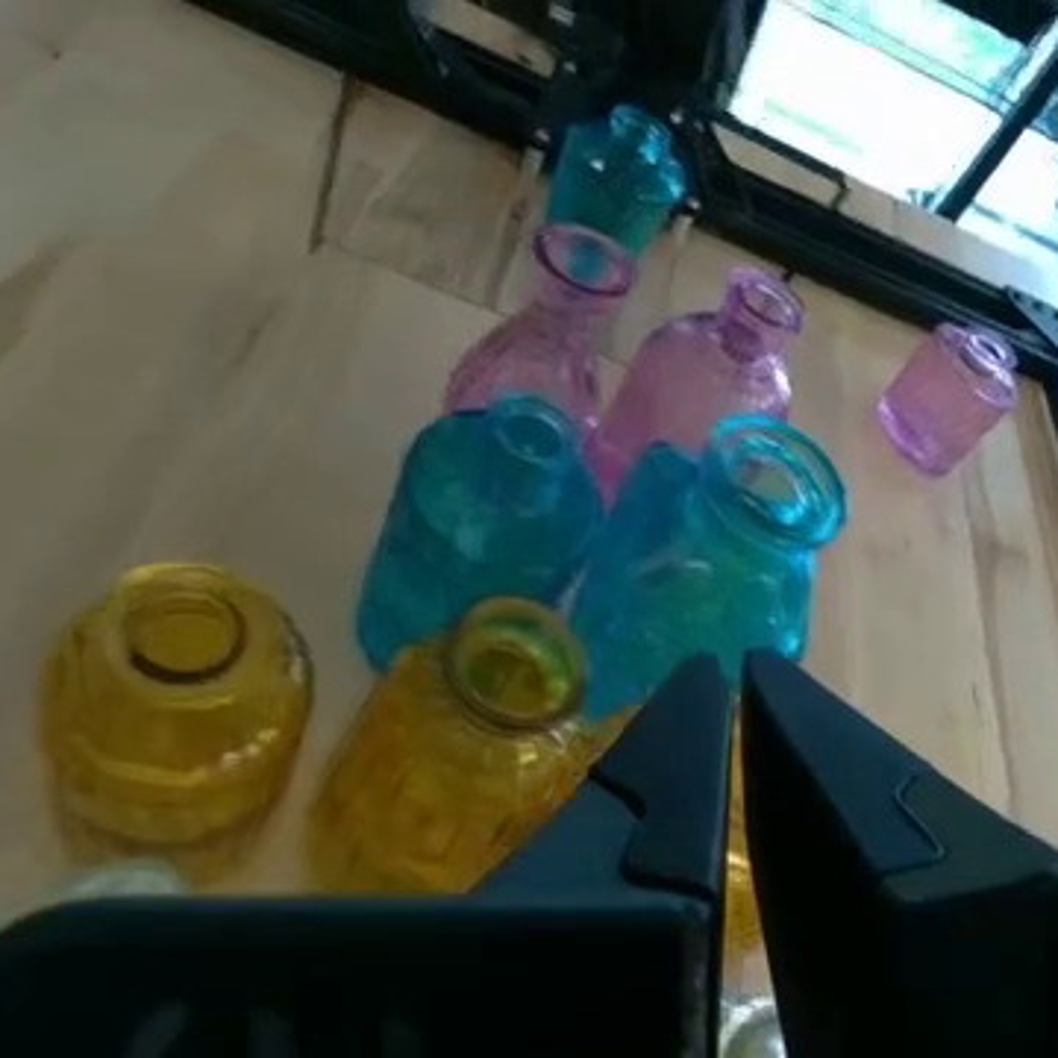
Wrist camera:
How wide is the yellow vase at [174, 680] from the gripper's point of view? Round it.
6 centimetres
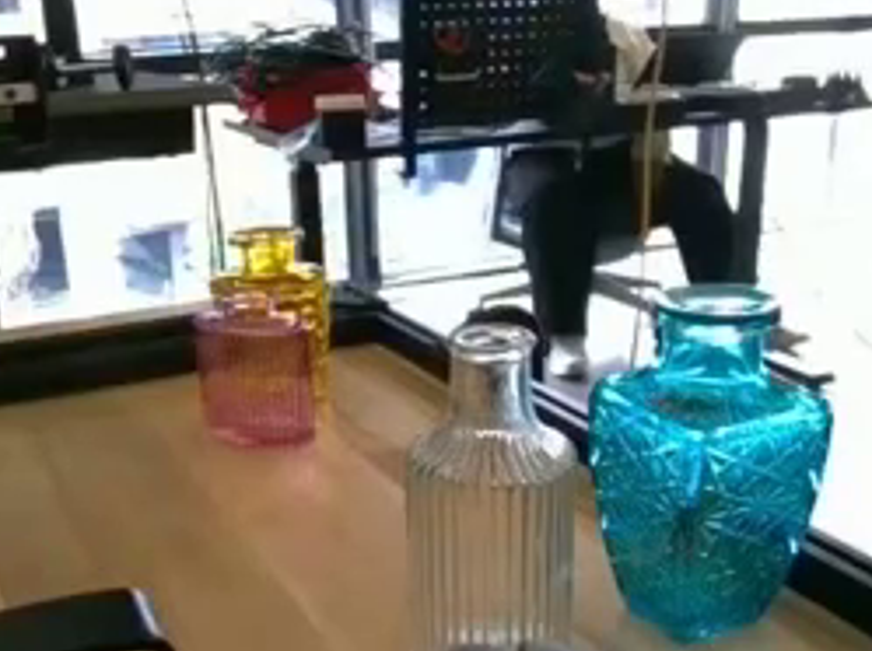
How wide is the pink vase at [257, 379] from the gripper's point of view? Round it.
6 centimetres
